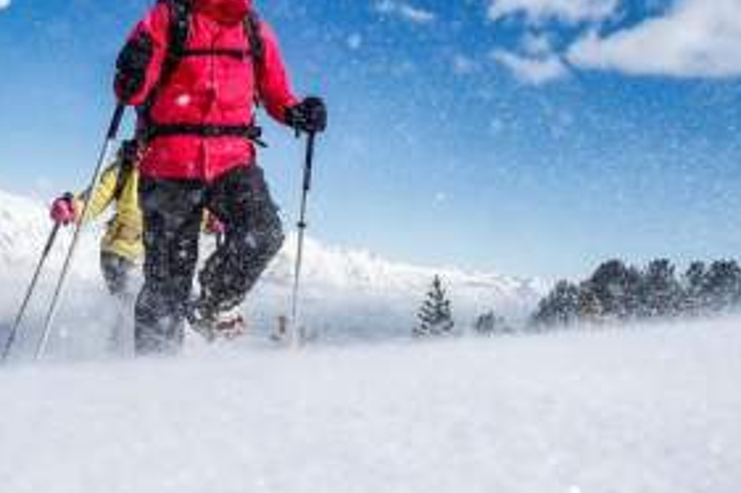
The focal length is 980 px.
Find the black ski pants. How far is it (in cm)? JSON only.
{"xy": [183, 249], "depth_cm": 365.8}
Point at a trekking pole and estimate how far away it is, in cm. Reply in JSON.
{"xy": [77, 228], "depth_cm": 418.6}
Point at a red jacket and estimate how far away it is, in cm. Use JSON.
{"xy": [207, 83], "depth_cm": 366.2}
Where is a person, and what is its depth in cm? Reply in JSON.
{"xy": [204, 141], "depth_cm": 362.4}
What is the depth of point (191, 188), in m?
3.630
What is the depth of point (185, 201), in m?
3.630
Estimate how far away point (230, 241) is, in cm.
367.4
